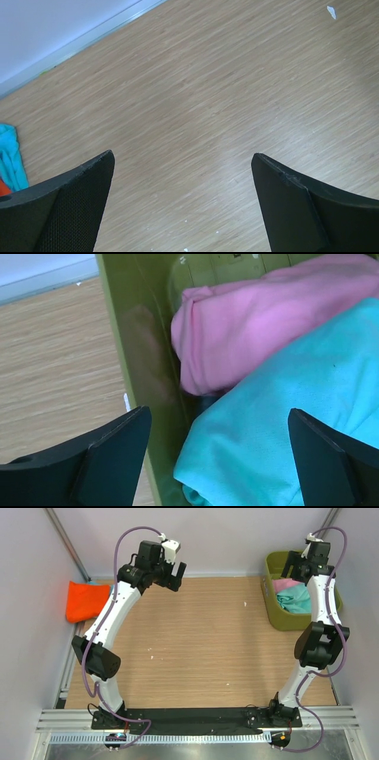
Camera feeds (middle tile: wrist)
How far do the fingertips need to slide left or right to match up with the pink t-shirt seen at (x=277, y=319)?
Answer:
5.4 centimeters right
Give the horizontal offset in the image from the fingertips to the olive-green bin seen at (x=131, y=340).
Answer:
7.4 centimeters left
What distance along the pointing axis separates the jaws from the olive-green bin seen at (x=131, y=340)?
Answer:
~9.0 centimeters
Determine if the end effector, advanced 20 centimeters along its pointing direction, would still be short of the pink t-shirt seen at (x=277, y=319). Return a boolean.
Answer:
false
